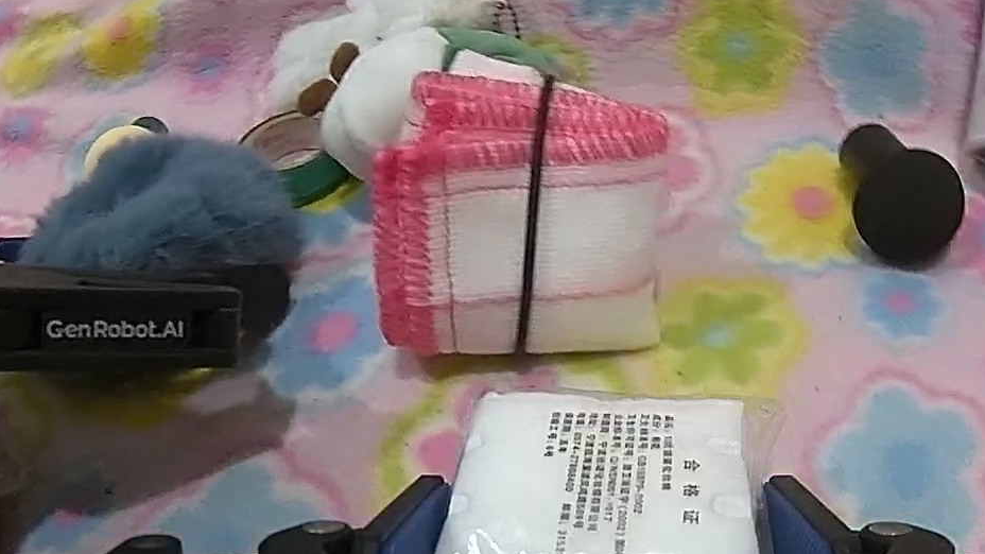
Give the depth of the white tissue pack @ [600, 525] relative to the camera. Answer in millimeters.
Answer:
123 mm
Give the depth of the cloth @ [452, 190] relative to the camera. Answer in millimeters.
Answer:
194 mm
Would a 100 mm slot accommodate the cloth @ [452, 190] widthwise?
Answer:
Yes
